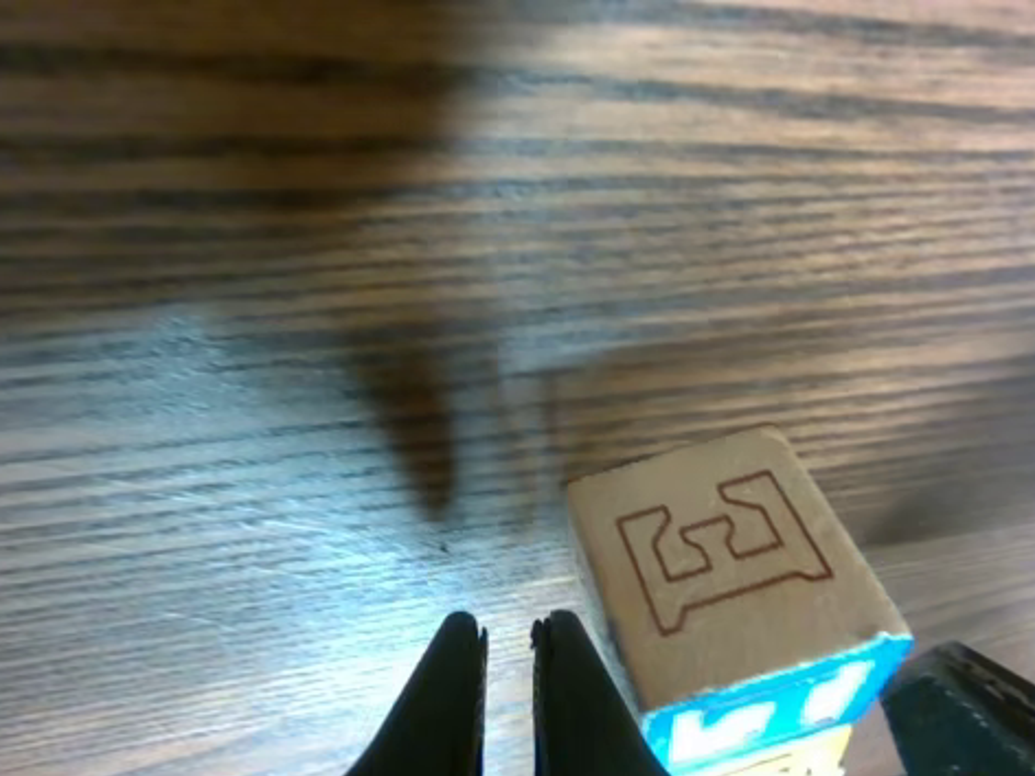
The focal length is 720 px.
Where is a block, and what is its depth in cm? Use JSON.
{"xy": [757, 634], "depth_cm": 7.8}
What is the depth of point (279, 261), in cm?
6.0
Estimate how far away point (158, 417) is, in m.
0.070
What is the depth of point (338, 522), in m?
0.089
